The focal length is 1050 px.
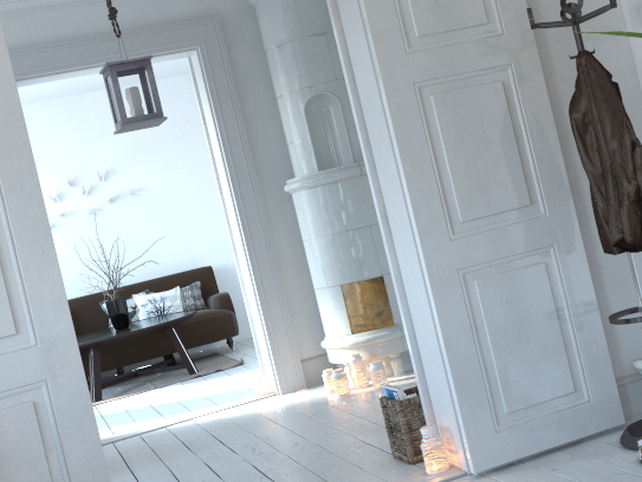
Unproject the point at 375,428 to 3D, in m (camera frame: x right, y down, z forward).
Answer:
(0.27, 0.92, 5.18)

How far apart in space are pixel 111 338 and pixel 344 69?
5.01 m

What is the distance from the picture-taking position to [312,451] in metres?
5.00

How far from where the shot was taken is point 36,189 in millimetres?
3510

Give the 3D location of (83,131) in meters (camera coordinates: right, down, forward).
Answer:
(-2.37, -1.09, 10.52)

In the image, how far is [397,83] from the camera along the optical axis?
3.88 meters

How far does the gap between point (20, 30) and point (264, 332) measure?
2.45 metres

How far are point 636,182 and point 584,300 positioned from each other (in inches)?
23.5

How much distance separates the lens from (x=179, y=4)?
681 centimetres

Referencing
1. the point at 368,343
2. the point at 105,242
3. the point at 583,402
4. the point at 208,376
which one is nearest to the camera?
the point at 583,402

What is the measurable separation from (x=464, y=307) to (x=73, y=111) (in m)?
7.40

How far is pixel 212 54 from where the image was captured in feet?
22.3

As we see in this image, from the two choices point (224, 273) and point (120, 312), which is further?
point (224, 273)

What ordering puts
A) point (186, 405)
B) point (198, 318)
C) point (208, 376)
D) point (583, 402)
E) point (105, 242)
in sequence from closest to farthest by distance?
point (583, 402) < point (186, 405) < point (208, 376) < point (198, 318) < point (105, 242)

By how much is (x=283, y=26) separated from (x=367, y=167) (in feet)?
8.35

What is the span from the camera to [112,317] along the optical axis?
9214mm

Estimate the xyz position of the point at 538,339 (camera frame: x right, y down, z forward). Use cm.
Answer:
(83, 38, 400)

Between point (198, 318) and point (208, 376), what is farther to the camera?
point (198, 318)

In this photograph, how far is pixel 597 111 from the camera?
3.71 meters

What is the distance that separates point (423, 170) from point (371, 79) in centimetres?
41

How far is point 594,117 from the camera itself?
3729 millimetres

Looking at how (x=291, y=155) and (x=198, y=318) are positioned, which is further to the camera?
(x=198, y=318)

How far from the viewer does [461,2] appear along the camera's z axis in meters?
3.96
